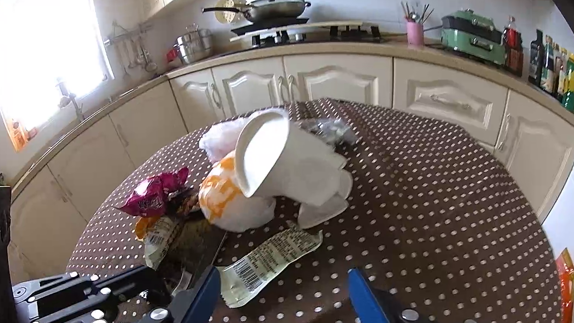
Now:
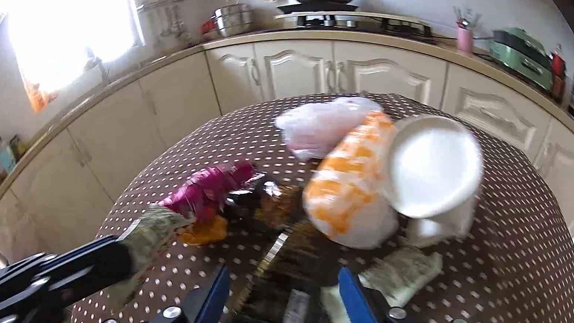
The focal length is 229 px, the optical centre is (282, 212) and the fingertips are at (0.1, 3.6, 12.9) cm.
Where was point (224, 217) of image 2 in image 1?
[167, 216]
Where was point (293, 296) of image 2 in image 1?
[182, 277]
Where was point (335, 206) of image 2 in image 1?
[212, 196]
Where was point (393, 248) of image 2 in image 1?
[279, 231]
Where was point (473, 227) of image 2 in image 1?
[374, 203]
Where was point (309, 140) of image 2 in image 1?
[222, 154]
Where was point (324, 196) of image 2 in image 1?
[206, 188]
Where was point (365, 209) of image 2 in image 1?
[237, 198]
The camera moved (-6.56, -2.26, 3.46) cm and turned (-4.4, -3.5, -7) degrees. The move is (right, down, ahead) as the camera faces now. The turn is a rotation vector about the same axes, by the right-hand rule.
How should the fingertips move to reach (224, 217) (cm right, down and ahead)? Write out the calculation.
Same point in image 1: (167, 216)
Lens distortion: too large to triangulate
Estimated depth ≈ 17.1 cm
Right of the camera ≈ -4.5 cm
Down from the camera ≈ 0.4 cm
From the fingertips = (right, down, depth) − fingertips = (-4.5, 0.4, 17.1) − (0.1, 3.6, 12.9) = (-4.6, -3.2, 4.2) cm
Between the fingers? no
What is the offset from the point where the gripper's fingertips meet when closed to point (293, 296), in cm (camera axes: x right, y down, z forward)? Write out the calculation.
Same point in image 1: (182, 277)
Lens distortion: too large to triangulate
Estimated depth ≈ 12.3 cm
Right of the camera ≈ 0.6 cm
Down from the camera ≈ 4.8 cm
From the fingertips = (right, down, depth) − fingertips = (0.6, 4.8, 12.3) − (0.1, 3.6, 12.9) = (0.5, 1.2, -0.6) cm
Between the fingers? yes
